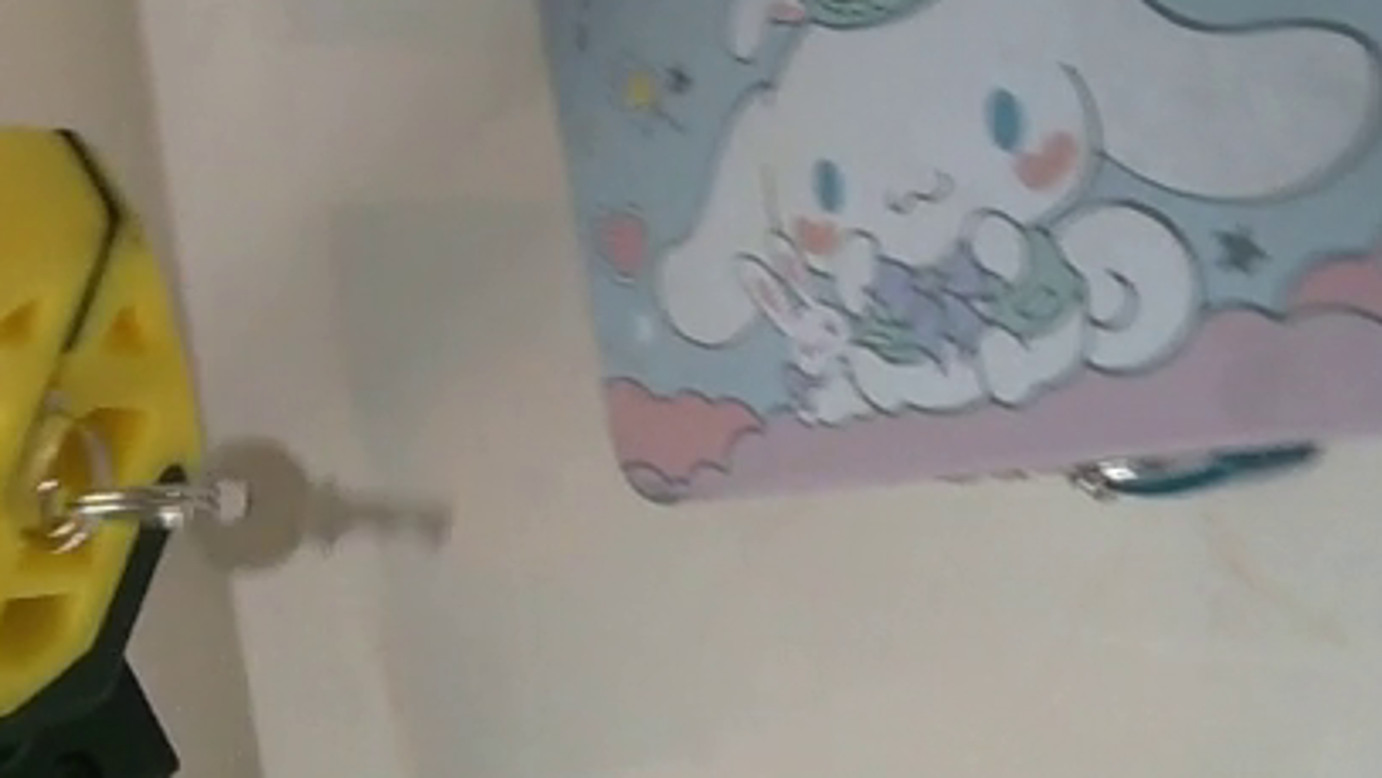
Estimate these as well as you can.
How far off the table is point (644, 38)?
0.075 metres
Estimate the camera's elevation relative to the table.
0.218 metres
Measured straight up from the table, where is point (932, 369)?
0.074 metres
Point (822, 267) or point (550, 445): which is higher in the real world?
Point (822, 267)
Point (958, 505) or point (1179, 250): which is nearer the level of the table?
Point (958, 505)
